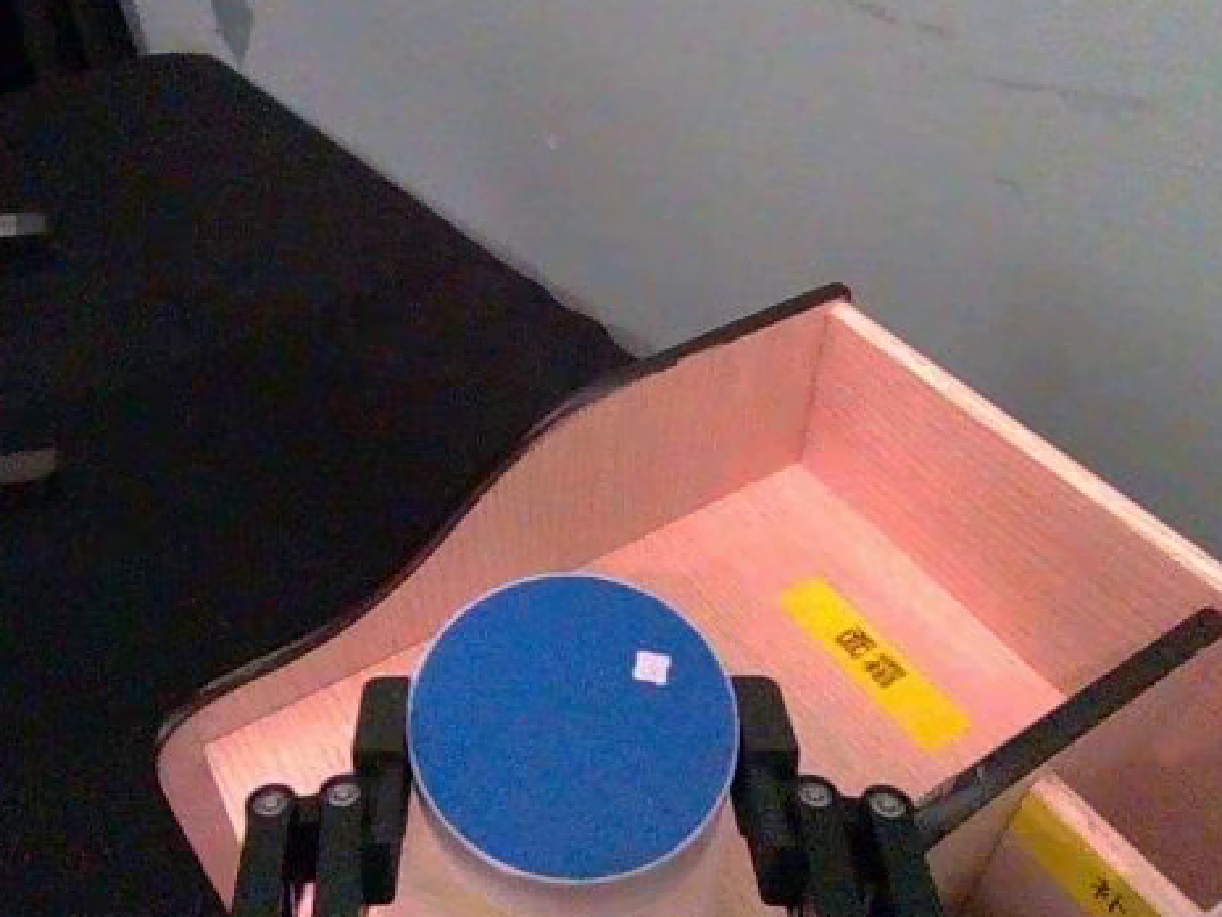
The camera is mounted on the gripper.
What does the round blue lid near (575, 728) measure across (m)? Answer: 0.046m
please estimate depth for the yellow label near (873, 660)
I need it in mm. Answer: 240mm.
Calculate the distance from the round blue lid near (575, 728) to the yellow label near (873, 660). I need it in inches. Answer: roughly 4.8in
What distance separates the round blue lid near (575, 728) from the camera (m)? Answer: 0.146m.
